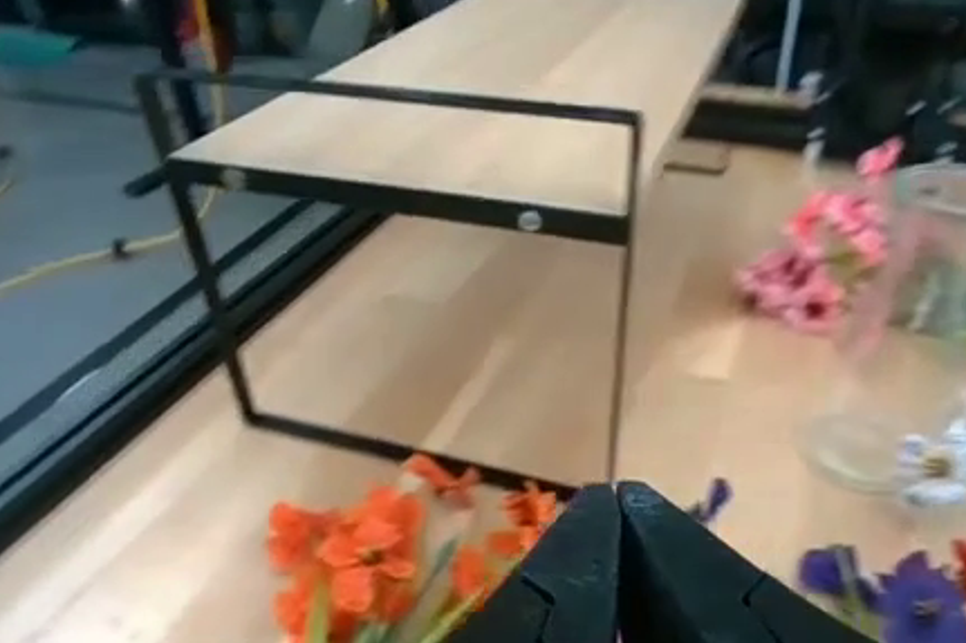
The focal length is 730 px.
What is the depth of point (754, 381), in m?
0.416
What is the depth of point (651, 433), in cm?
38.6
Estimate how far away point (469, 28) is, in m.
0.457
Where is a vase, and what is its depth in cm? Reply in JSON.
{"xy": [886, 321], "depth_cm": 31.0}
